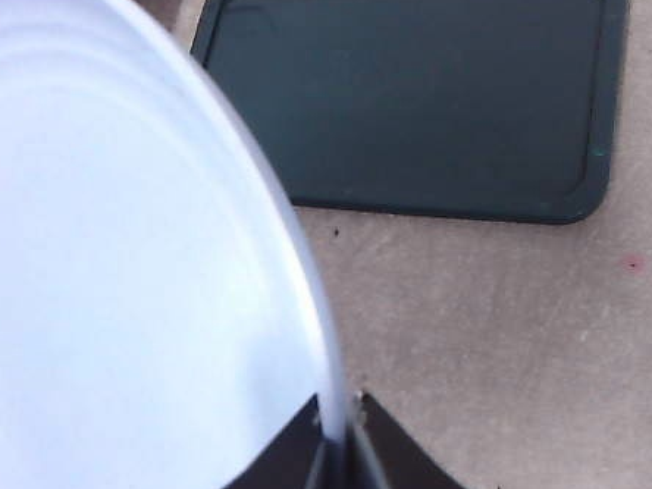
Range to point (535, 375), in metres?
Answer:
Roughly 0.324 metres from the viewpoint.
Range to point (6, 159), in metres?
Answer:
Roughly 0.177 metres from the viewpoint.
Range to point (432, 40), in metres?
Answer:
Roughly 0.407 metres from the viewpoint.
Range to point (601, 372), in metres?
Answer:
Roughly 0.316 metres from the viewpoint.
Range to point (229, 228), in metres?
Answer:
Roughly 0.144 metres from the viewpoint.
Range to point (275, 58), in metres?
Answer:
Roughly 0.434 metres from the viewpoint.
